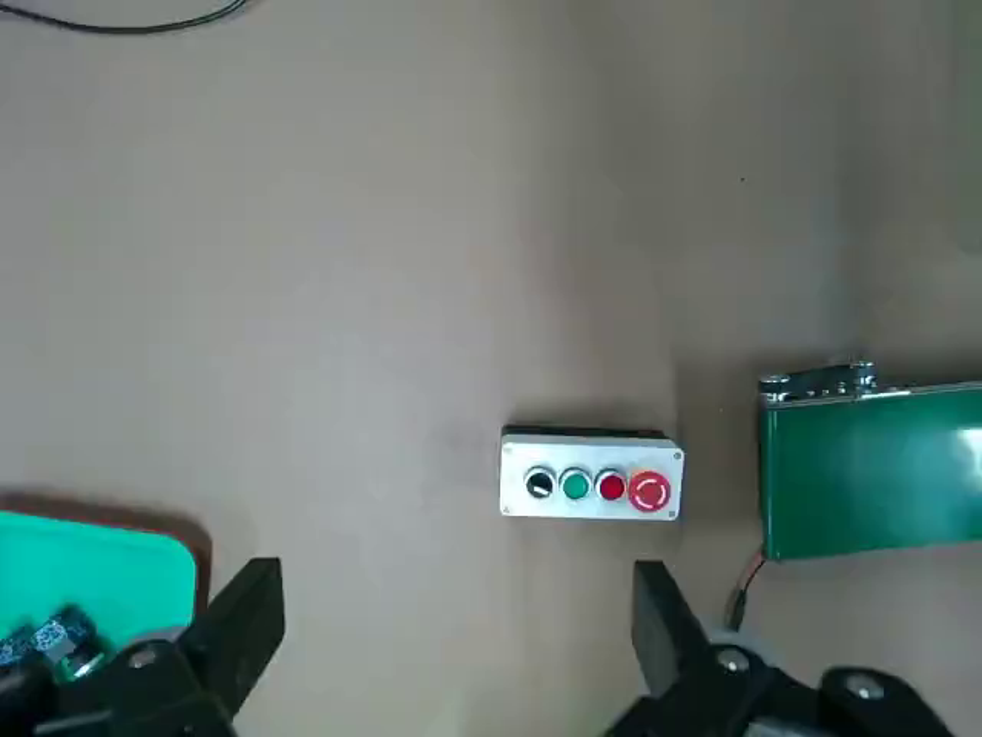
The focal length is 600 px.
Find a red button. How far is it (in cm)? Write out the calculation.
Pixel: (649, 490)
Edge pixels: (628, 492), (669, 492)
Size in pixels = 669 - 628 = 41 px
Real size ≈ 3.7 cm
Depth = focal length × real size / size in pixels = 600 × 3.7 / 41 = 54.1 cm
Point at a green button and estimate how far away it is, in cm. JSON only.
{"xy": [574, 479], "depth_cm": 54.8}
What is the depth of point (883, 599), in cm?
65.2
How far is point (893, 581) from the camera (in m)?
0.649
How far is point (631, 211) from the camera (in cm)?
58.4
